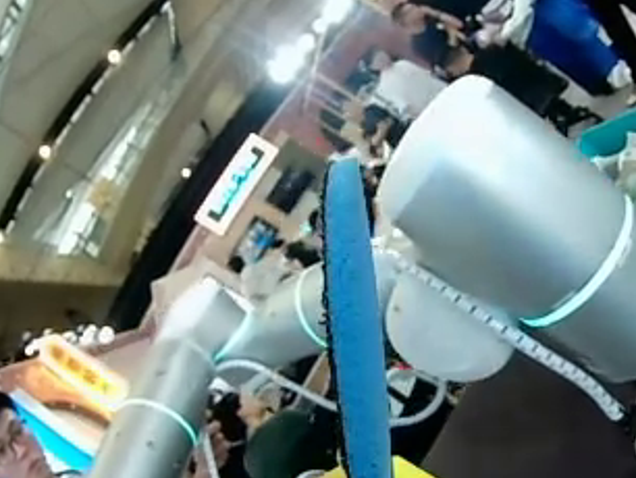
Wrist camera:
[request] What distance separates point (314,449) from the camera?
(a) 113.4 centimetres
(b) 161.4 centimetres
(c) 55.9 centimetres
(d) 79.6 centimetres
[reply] b
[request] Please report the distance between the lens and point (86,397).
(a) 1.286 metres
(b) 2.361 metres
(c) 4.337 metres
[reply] c
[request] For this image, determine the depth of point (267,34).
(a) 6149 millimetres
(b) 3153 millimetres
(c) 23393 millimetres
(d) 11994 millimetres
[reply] a
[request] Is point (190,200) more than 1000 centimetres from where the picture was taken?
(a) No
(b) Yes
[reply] a
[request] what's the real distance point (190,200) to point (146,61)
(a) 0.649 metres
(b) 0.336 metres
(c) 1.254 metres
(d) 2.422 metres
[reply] d
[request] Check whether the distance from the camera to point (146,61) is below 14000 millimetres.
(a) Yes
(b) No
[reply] a
